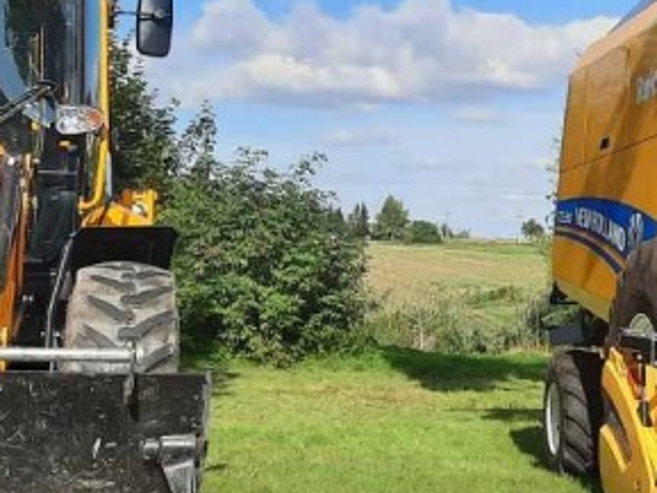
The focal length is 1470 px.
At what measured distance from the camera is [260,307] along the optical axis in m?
18.7

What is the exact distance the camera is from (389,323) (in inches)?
868

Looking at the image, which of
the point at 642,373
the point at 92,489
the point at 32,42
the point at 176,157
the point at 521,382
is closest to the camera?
the point at 92,489

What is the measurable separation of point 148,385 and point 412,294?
64.5 feet

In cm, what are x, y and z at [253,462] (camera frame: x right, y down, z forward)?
(-45, 138, 988)

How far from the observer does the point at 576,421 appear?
936 centimetres

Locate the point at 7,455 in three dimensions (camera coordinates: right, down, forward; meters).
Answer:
(-1.01, 0.67, 5.18)

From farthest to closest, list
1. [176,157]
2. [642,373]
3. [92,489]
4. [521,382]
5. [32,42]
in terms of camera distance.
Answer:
[176,157] → [521,382] → [32,42] → [642,373] → [92,489]

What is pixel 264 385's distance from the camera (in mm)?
16230

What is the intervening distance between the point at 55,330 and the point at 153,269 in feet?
2.09

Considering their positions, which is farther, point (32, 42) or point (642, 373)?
point (32, 42)

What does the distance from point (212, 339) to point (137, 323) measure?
42.3ft

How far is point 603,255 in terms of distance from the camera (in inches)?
392

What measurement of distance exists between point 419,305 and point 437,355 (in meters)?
2.07

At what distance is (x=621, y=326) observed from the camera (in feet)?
23.6

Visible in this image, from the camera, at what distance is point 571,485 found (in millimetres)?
9035

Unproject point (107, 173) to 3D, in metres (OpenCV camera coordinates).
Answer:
(-1.16, -0.40, 8.37)

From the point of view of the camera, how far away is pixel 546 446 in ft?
34.6

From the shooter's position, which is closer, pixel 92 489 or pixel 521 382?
pixel 92 489

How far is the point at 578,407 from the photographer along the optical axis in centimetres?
939

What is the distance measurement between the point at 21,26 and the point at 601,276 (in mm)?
4207

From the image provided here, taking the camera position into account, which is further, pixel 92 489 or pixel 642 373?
pixel 642 373

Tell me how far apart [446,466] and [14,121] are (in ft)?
12.4
